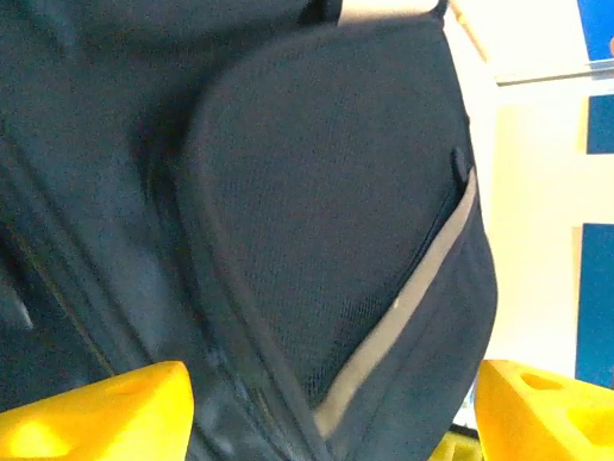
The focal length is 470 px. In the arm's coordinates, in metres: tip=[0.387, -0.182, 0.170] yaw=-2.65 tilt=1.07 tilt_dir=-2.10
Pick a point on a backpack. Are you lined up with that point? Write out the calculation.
Backpack: pixel (156, 119)
Spot straight below the gripper: (134, 337)
Offset right in the picture ≈ 0.008 m
Offset up in the picture ≈ 0.063 m
Picture right, in the arm's axes = (cos(yaw), sin(yaw)) = (cos(-2.65), sin(-2.65)) = (-0.882, -0.472)
Picture up, in the arm's axes = (-sin(yaw), cos(yaw)) = (0.472, -0.882)
Move = offset right × picture right + offset up × picture up = 0.008 × (-0.882, -0.472) + 0.063 × (0.472, -0.882) = (0.023, -0.059) m
New position = tip + move = (0.387, -0.182) + (0.023, -0.059) = (0.410, -0.241) m
Distance to move = √(0.023² + (-0.059)²) = 0.063 m
Lined up (within 0.02 m)? 0.063 ≥ 0.02, so no
